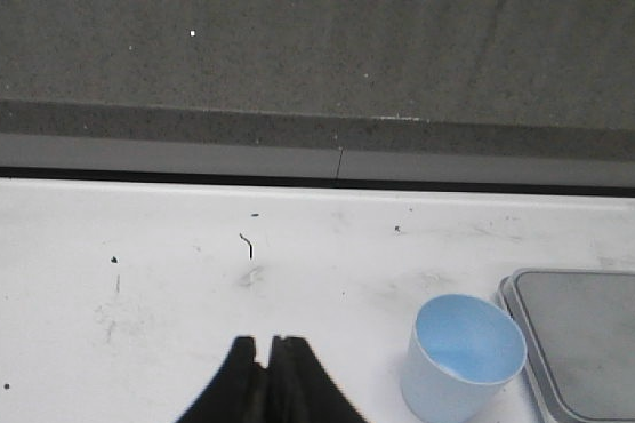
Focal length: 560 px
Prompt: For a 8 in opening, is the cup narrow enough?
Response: Yep

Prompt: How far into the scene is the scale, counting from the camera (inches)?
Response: 17.0 in

